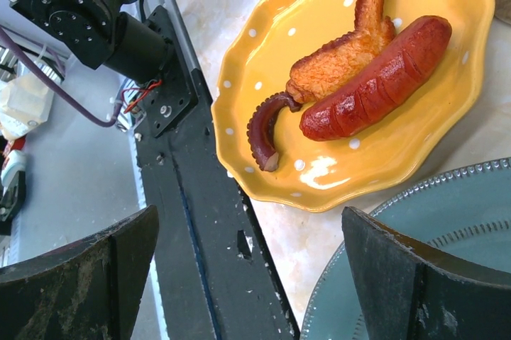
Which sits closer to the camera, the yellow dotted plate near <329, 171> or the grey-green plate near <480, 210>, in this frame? grey-green plate
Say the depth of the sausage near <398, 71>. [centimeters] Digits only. 16.1
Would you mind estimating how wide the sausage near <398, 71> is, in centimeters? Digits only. 2.9
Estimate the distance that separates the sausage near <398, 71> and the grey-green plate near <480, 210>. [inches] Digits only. 3.1
